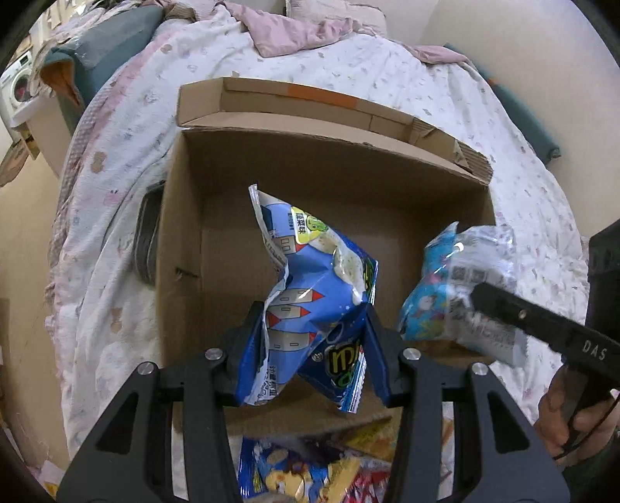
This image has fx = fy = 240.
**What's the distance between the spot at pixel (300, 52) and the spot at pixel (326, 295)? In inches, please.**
Around 27.0 in.

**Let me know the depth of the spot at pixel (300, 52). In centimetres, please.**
I'd say 49.0 cm.

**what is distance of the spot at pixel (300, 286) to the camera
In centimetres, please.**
Estimated at 9.3 cm.

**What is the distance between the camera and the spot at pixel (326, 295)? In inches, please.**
The depth is 3.7 in.

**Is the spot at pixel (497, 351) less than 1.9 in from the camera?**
No.

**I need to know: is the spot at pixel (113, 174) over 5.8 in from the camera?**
Yes.

